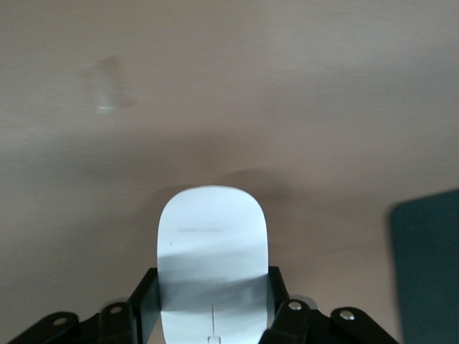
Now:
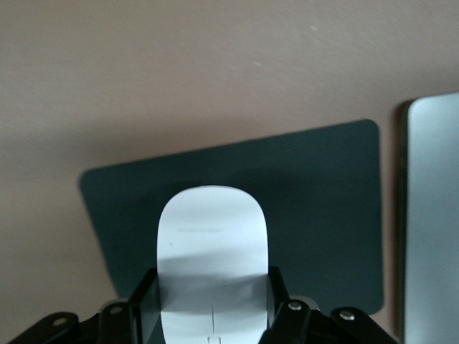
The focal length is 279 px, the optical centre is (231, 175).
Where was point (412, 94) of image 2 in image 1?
out of view
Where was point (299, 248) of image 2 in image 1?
out of view
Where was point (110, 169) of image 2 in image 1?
[422, 203]
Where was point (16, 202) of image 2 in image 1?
[327, 240]
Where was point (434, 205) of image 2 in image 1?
out of view
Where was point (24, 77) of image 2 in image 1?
[362, 120]
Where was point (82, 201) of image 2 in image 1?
[388, 235]
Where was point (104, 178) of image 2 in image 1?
[414, 211]
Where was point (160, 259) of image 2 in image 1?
moved
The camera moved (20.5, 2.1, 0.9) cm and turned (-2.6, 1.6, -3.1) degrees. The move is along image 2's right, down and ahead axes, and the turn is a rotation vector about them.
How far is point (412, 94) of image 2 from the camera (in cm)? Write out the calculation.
Same point in image 1: out of view, so can't triangulate
Depth ≈ 18.3 cm
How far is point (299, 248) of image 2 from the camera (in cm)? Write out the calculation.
Same point in image 1: out of view, so can't triangulate
Depth ≈ 20.8 cm
